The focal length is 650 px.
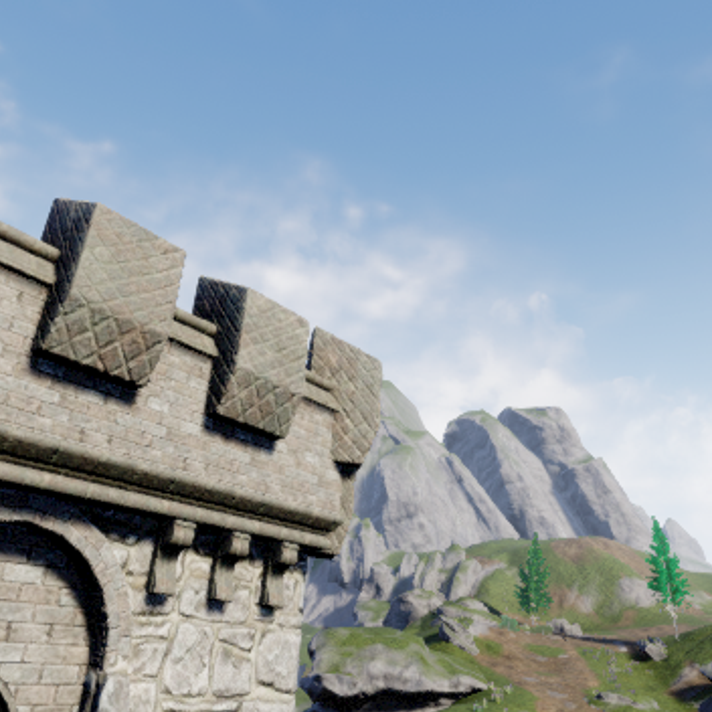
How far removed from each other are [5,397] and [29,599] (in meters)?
2.37

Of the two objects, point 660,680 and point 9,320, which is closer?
point 9,320

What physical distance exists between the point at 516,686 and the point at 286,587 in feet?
162

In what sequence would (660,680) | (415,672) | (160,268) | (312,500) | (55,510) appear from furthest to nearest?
(660,680), (415,672), (312,500), (160,268), (55,510)

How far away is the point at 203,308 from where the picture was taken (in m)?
9.49

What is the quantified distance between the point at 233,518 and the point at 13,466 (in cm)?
313

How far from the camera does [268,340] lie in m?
9.15

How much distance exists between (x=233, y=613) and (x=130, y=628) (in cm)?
172

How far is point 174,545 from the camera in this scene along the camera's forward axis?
8.26 metres

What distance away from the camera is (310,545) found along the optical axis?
10132 mm

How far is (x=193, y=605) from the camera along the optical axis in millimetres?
8735

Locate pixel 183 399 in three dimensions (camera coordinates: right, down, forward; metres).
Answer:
(-2.27, 0.52, 8.43)

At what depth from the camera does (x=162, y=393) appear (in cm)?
818

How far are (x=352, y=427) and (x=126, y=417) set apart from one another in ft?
13.7

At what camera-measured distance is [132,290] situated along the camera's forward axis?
738cm

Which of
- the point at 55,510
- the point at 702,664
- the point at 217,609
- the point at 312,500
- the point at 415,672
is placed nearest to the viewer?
the point at 55,510

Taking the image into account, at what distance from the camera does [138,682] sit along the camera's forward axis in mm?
7966

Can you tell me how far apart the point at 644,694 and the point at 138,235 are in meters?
61.6

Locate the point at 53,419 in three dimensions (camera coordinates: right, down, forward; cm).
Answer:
(-329, 66, 696)

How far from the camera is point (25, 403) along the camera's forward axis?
6.72 metres

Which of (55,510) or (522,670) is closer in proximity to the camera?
(55,510)

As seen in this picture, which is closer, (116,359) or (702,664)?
(116,359)

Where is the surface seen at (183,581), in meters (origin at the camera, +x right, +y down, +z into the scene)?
(-2.25, 2.83, 8.65)
